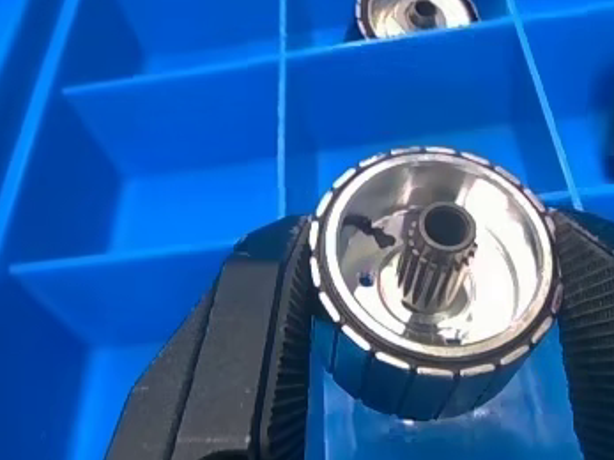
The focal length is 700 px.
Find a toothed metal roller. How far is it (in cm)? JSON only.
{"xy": [434, 260], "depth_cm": 8.8}
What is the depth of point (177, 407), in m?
0.06
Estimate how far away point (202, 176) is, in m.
0.17
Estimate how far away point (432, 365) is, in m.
0.09
